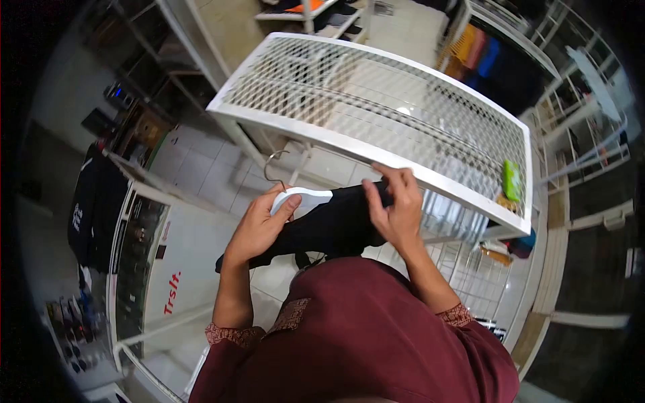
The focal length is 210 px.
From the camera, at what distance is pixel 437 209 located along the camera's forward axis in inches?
24.60

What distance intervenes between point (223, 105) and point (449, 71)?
171.4 cm

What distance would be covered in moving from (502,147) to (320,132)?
517mm

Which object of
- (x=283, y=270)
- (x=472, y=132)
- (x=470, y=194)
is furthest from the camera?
(x=283, y=270)

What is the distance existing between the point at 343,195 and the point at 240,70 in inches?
20.18

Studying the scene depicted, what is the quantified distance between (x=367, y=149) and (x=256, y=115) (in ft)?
0.931

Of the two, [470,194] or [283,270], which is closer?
[470,194]

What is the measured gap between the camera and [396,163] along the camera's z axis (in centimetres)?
41.5

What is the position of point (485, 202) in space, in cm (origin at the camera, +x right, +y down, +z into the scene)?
(36.0, 0.5, 39.9)

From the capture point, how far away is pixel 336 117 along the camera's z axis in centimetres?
45.9

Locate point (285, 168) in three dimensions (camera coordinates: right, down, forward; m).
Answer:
(-0.361, -0.233, 1.488)

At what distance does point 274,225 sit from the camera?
294mm

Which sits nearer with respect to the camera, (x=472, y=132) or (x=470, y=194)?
(x=470, y=194)

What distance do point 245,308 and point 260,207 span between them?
20.4 centimetres

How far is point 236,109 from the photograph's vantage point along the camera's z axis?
1.530 ft

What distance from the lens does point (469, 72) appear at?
3.661 ft

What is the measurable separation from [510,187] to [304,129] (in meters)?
0.520

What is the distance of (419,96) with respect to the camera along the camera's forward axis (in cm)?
120.7

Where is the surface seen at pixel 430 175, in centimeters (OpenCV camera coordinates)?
(20.7, -5.3, 41.0)

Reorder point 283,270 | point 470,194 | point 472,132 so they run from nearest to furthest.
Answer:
point 470,194, point 472,132, point 283,270

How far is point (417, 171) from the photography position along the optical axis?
1.352 feet

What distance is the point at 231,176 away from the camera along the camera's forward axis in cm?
158.3
